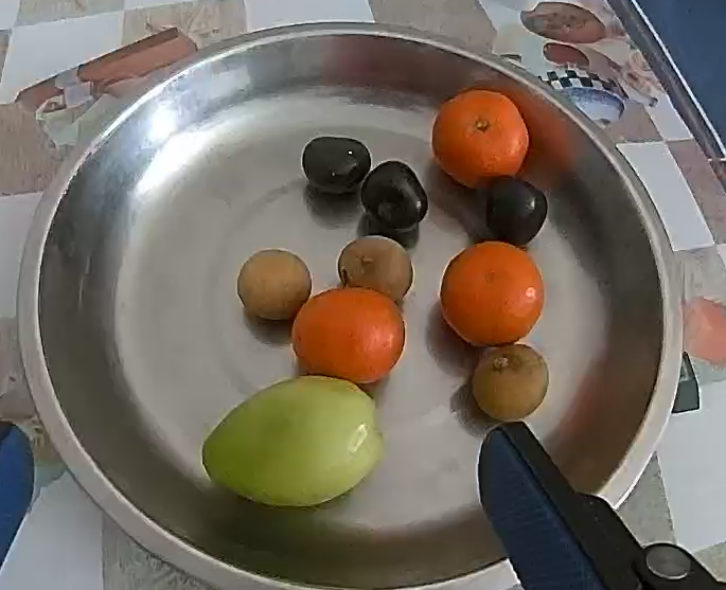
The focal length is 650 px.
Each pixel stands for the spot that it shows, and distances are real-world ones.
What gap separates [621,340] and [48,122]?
0.268m

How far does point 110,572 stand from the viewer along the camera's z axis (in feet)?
0.616

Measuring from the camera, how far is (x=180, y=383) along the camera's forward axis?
221 mm

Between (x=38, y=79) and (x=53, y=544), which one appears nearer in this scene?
(x=53, y=544)

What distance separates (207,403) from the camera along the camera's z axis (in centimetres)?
21.9

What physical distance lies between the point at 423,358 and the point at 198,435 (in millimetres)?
84

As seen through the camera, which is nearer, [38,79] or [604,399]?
[604,399]

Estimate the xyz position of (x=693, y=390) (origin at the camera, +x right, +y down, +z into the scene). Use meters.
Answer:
(0.134, 0.039, 0.236)

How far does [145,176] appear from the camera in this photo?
0.251 metres

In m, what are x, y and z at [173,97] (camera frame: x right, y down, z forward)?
(-0.077, -0.082, 0.252)

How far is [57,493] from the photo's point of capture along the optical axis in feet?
0.650

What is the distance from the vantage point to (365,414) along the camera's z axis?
0.632 ft

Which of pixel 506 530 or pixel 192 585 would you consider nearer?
pixel 506 530

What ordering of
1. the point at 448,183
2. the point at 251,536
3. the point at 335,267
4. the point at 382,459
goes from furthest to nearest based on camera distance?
the point at 448,183, the point at 335,267, the point at 382,459, the point at 251,536

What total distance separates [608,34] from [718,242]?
14.2cm

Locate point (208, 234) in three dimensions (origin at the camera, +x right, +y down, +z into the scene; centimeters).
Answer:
(-6.1, -2.4, 25.2)

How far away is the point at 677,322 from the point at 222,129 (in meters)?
0.200

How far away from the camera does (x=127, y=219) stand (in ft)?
0.801

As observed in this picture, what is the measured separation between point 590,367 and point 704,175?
0.438ft

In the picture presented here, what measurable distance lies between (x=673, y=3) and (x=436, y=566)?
0.373 metres

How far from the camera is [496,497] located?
0.366ft

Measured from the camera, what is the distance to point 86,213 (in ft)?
0.746

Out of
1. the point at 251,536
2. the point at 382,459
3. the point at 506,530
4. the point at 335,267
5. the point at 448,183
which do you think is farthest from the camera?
the point at 448,183
